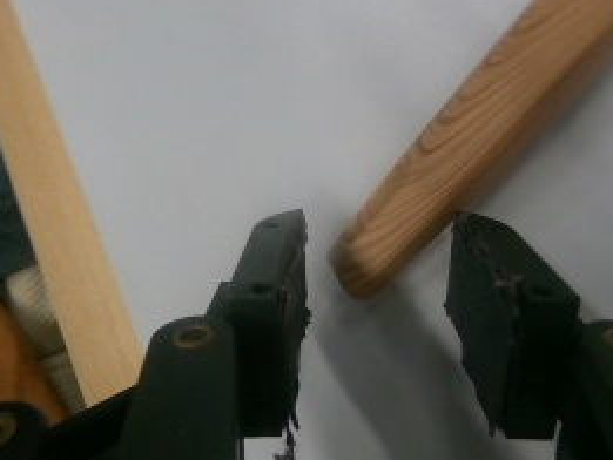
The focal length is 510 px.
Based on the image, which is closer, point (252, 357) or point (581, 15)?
point (252, 357)

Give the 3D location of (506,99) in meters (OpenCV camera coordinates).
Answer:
(0.047, -0.030, 0.117)

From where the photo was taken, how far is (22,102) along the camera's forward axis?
0.18 metres

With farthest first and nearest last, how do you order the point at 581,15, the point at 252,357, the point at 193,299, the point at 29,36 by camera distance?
the point at 29,36, the point at 193,299, the point at 581,15, the point at 252,357

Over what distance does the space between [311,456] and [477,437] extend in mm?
41

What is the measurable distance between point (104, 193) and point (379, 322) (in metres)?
0.09

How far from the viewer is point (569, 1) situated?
0.376 feet

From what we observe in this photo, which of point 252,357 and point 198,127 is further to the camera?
point 198,127

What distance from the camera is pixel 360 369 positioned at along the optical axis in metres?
0.13

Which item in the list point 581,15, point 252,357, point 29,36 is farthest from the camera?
point 29,36

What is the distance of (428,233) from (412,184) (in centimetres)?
1.3

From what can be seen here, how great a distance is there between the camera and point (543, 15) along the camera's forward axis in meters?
0.12

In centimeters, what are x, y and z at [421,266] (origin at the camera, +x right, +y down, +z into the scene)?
(2.7, 0.9, 12.0)

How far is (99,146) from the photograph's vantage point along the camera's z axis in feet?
0.54

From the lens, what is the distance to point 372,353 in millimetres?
126

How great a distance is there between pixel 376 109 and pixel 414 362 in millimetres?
68

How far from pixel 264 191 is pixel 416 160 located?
0.04 m

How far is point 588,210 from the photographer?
11.5cm

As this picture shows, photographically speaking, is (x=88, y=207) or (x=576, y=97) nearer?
(x=576, y=97)

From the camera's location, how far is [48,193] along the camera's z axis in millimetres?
168

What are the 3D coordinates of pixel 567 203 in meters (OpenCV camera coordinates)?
(0.061, -0.006, 0.117)

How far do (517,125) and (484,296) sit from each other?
0.179ft

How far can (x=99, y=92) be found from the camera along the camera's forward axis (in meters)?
0.17
